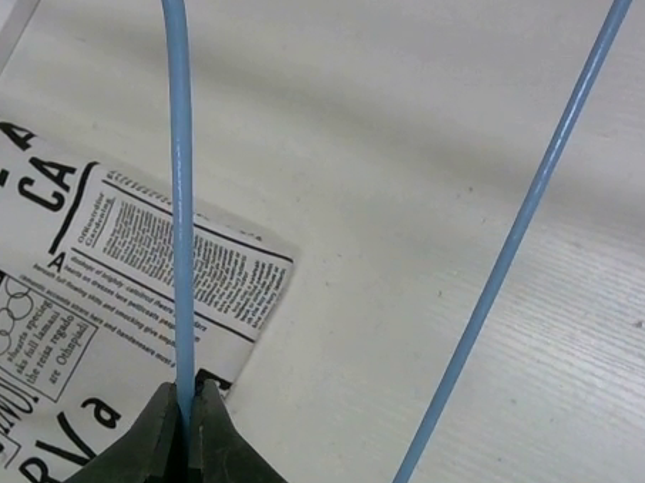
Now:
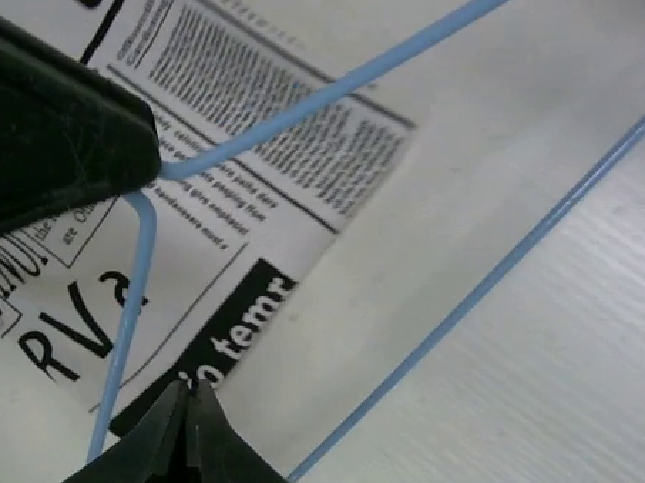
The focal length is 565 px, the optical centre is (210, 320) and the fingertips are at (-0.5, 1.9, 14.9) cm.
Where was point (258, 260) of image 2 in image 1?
[199, 370]
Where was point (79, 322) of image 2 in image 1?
[68, 443]
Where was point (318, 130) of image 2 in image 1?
[227, 271]
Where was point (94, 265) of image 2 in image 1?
[76, 396]
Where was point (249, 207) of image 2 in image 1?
[188, 333]
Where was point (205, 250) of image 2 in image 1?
[160, 369]
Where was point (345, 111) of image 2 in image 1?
[243, 256]
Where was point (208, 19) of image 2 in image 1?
[140, 208]
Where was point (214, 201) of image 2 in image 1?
[161, 333]
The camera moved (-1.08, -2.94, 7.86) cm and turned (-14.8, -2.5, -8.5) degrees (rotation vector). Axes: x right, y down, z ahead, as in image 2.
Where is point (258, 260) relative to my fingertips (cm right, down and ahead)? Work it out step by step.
Same point in image 1: (199, 370)
Lens distortion: small
Corrected for the turn = (199, 370) rotated by (14.8, 2.5, 8.5) degrees = (227, 223)
Shift in y = 223 - 260 = -37 px
Pixels from centre = 223 - 320 = -97 px
Depth = (focal length * move down - pixels from centre * move ahead) / shift = (565 * (-2.94) - (-97) * 7.86) / (-37) = (-1661.1 - (-762.42)) / (-37) = -898.68 / (-37) = 24.3 cm
Right of the camera = (x - centre x) * depth / focal length = (258 - 210) * 24.3 / 565 = 2.1 cm
Down from the camera = (y - centre y) * depth / focal length = (260 - 320) * 24.3 / 565 = -2.6 cm
From the fingertips = (right, down, depth) - fingertips = (2.1, -2.6, 24.3) - (-0.5, 1.9, 14.9) = (2.6, -4.5, 9.4) cm
Between the fingers? no
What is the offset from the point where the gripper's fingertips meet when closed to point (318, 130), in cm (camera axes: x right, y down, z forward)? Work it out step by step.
Same point in image 1: (227, 271)
Lens distortion: small
Corrected for the turn = (227, 271) rotated by (14.8, 2.5, 8.5) degrees = (272, 123)
Shift in x = 272 - 318 = -46 px
Pixels from centre = 272 - 210 = 62 px
Depth = (focal length * move right - pixels from centre * move ahead) / shift = (565 * (-1.08) - 62 * 7.86) / (-46) = (-610.2 - 487.32) / (-46) = -1097.52 / (-46) = 23.9 cm
Right of the camera = (x - centre x) * depth / focal length = (318 - 210) * 23.9 / 565 = 4.6 cm
Down from the camera = (y - centre y) * depth / focal length = (130 - 320) * 23.9 / 565 = -8.0 cm
From the fingertips = (right, down, depth) - fingertips = (4.6, -8.0, 23.9) - (-0.5, 1.9, 14.9) = (5.1, -9.9, 9.0) cm
Between the fingers? no
